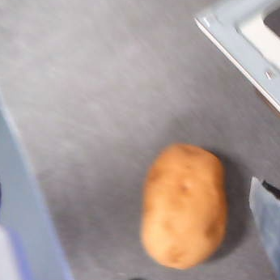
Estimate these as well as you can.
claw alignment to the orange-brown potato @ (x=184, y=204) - right by 37 millimetres, down by 78 millimetres
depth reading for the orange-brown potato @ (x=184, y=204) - 256 millimetres
